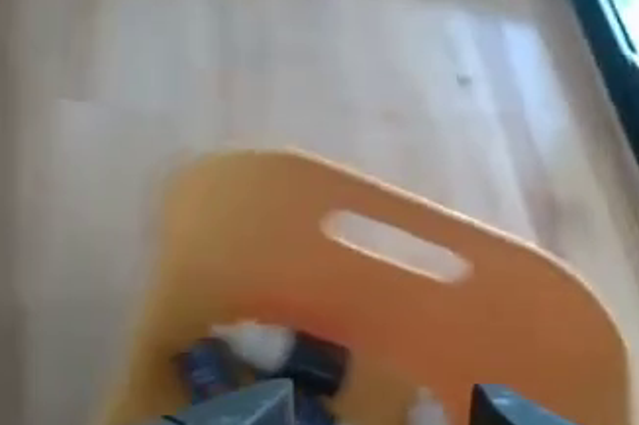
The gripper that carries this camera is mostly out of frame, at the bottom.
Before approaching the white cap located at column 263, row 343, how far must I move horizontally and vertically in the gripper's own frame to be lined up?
3.3 cm to the left / 3.5 cm down
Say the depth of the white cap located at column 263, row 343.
22.2 cm
